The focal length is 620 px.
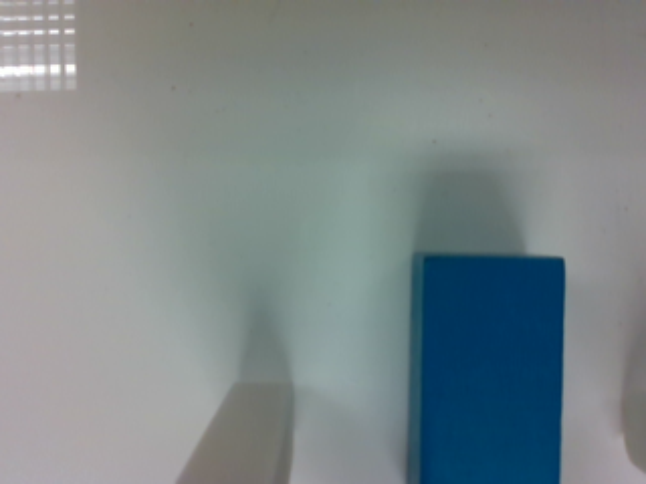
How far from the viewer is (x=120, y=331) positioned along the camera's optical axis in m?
0.348

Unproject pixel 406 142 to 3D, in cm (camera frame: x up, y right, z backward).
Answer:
(5.5, 4.6, -34.4)

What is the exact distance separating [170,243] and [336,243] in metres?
0.093

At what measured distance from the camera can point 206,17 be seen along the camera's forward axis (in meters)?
0.341

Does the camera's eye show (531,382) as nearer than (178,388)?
Yes

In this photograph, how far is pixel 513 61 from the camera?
0.343 meters

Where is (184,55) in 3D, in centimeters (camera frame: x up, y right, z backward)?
(10.2, -7.7, -34.3)

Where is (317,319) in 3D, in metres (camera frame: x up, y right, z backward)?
(-0.045, -0.004, -0.348)

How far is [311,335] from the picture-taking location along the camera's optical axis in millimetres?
348

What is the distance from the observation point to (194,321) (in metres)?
0.348

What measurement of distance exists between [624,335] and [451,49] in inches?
7.32

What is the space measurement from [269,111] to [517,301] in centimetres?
16.5

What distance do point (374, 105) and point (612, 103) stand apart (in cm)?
13.0

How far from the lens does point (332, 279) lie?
1.138ft

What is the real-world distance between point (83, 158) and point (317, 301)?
0.152 m

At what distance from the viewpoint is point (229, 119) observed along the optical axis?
1.128ft

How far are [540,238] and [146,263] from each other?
8.65 inches

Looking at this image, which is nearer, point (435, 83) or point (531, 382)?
point (531, 382)

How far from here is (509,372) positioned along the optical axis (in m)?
0.298

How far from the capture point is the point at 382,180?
34.5 centimetres

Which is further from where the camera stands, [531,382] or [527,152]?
[527,152]
